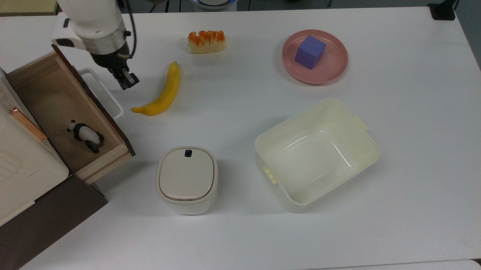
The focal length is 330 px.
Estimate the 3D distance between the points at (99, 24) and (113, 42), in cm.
5.2
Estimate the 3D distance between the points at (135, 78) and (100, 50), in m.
0.114
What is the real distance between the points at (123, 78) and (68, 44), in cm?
15.7
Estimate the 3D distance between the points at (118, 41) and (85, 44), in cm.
5.5
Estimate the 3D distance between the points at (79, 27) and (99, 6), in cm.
6.6
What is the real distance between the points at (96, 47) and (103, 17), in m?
0.076
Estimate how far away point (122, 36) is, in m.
0.616
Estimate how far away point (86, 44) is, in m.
0.596
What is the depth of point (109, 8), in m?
0.543
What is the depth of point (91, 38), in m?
0.576
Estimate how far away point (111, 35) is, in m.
0.584
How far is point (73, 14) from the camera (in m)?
0.522
